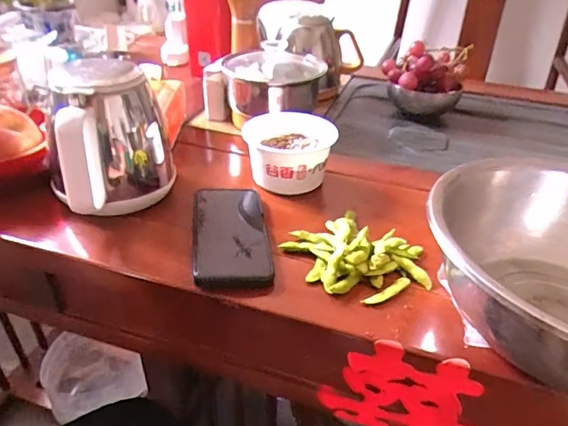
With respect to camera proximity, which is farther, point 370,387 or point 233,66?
point 233,66

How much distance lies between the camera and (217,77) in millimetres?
723

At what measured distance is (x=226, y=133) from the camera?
0.735 m

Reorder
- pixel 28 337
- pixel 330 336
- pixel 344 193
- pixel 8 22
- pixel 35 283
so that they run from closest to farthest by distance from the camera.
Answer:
pixel 330 336 → pixel 35 283 → pixel 344 193 → pixel 8 22 → pixel 28 337

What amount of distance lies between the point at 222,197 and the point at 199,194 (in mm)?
31

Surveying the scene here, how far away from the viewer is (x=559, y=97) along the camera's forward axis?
0.941 m

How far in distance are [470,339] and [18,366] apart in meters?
1.155

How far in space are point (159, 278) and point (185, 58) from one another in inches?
24.83

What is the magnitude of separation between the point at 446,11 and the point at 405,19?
0.692 ft

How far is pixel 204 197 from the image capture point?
580mm

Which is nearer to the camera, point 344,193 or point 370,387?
point 370,387

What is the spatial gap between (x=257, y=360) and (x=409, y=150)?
0.402 metres

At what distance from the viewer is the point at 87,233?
51.5 centimetres

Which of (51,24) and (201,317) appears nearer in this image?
(201,317)

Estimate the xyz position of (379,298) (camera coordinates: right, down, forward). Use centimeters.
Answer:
(9.0, 8.1, 43.6)

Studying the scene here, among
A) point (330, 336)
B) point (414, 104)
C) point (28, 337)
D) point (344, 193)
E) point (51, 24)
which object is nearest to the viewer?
point (330, 336)

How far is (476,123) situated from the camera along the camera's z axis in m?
0.829

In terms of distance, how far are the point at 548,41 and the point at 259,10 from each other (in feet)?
4.242

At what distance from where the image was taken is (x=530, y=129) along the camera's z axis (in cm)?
83.6

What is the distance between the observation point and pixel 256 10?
81.4 centimetres

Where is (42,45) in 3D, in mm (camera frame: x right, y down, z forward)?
(-379, -264, 749)

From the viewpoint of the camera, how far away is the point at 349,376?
1.491 feet

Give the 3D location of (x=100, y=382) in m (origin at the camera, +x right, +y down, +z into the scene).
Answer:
(-0.424, 0.392, 1.097)
